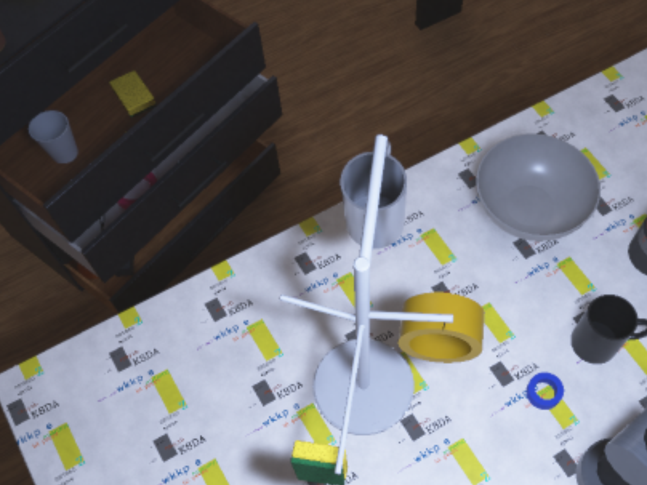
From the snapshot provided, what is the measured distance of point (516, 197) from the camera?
1.18 m

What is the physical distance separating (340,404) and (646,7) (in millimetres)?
2071

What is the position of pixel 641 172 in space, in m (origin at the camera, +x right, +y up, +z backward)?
(0.535, 0.119, -1.202)

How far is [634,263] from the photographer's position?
1.10 m

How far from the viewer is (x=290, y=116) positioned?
7.531ft

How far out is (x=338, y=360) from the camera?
41.03 inches

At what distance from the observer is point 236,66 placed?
1.71 m

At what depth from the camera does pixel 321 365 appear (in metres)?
1.04

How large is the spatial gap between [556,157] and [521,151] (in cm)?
5.8

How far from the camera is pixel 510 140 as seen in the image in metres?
1.17

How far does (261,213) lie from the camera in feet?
6.95

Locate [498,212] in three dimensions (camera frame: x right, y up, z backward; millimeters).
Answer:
(284, 49, -1166)

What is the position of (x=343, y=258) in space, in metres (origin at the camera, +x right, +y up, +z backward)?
(0.032, -0.026, -1.146)

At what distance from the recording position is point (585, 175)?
1.15m
